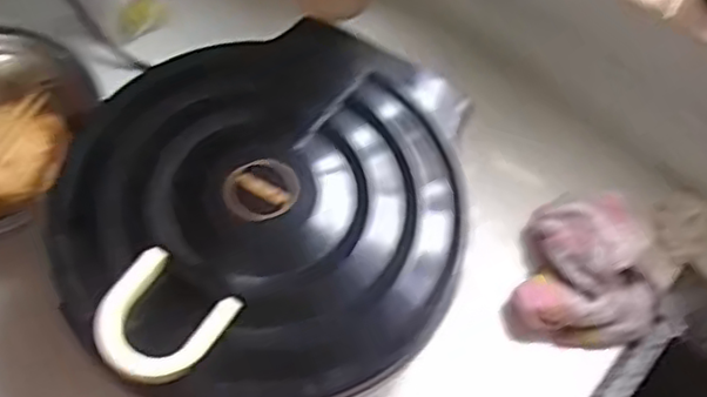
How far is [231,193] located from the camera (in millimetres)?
530

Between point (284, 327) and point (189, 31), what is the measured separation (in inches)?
16.60

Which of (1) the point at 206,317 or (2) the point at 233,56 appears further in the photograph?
(2) the point at 233,56

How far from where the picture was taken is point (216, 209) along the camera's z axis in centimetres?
52.7

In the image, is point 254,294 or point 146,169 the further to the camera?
point 146,169

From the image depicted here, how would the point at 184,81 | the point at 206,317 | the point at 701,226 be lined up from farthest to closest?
the point at 701,226, the point at 184,81, the point at 206,317

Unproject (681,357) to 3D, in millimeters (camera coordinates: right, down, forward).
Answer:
(286, 139, 686)

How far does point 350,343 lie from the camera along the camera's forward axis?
0.503m

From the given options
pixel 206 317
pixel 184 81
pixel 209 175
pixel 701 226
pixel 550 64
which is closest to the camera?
pixel 206 317

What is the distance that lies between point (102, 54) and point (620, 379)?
22.97 inches

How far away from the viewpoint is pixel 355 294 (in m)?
0.520

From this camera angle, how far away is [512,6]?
864 millimetres

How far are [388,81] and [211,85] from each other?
14.0 cm

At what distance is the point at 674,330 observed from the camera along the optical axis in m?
0.657

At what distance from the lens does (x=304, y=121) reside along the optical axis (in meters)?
0.576

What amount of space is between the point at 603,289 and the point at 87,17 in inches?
22.38

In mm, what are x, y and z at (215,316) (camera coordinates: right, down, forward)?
(-89, 76, 493)

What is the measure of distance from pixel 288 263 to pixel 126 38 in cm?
39.7

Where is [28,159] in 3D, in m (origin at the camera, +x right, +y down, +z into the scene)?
(-0.283, -0.034, 0.658)

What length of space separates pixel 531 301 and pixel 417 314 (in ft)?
0.505

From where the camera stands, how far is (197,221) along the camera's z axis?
1.725ft

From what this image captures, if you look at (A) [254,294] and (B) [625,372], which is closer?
(A) [254,294]

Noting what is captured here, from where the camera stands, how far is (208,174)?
542 mm
